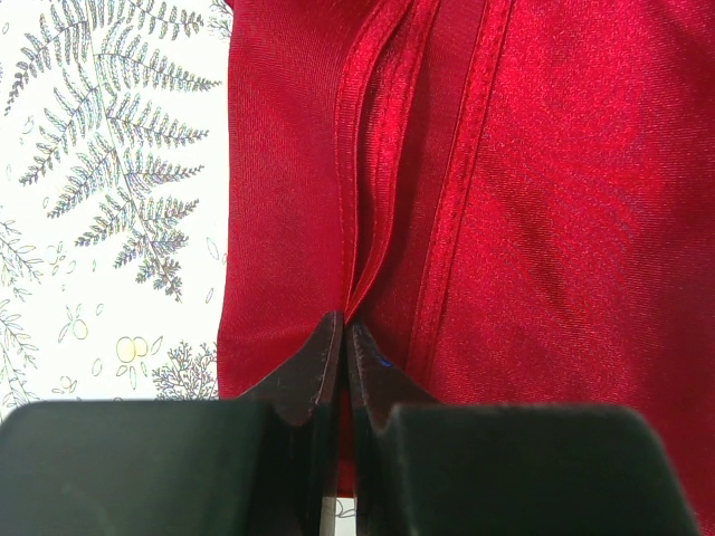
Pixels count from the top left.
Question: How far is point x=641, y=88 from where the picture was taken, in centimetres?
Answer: 11.9cm.

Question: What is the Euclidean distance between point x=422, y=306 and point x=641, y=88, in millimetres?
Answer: 86mm.

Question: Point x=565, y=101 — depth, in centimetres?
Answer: 12.5cm.

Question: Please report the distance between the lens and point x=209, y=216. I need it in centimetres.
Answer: 16.4cm.

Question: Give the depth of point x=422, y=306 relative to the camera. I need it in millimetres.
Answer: 139mm.

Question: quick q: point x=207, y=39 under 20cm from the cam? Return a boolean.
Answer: True

